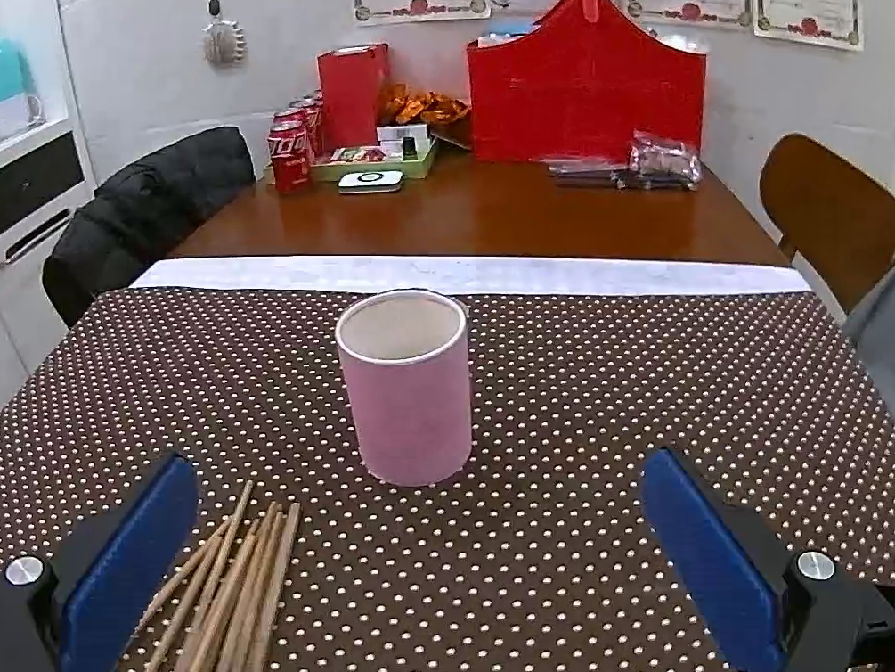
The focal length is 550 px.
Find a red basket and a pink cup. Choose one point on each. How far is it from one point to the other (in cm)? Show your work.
Red basket: at (588, 79), depth ≈ 82.4 cm
Pink cup: at (400, 340), depth ≈ 37.2 cm
Offset across the image ≈ 48.2 cm
Depth offset = 82.4 - 37.2 = 45.2 cm
Total distance = sqrt(offset across the image^2 + depth offset^2) = sqrt(48.2^2 + 45.2^2) = 66.1 cm
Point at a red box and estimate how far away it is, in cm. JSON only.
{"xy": [351, 75], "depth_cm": 95.9}
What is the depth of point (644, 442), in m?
0.368
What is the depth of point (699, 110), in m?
0.817
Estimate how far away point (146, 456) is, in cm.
39.2
